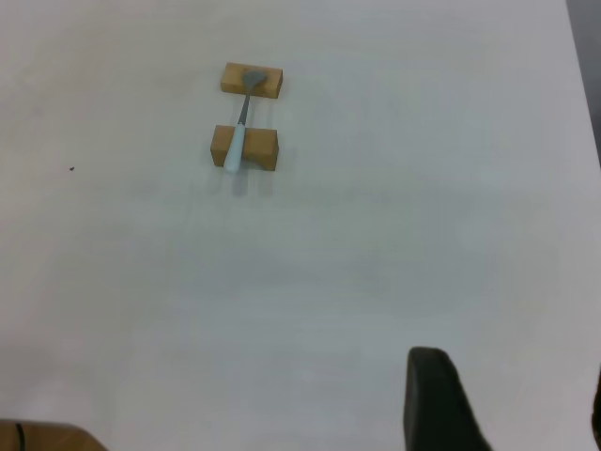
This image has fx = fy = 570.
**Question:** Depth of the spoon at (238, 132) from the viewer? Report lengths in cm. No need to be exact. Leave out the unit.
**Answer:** 55

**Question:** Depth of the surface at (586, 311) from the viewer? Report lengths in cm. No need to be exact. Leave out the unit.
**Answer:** 49

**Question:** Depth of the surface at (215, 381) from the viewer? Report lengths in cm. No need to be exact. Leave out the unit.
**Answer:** 46

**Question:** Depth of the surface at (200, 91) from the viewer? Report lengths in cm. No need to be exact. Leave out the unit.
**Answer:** 61

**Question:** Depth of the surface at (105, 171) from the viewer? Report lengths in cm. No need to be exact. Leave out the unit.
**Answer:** 56

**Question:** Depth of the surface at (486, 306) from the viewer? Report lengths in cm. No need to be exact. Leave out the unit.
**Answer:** 49

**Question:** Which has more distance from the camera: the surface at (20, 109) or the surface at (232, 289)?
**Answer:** surface at (20, 109)

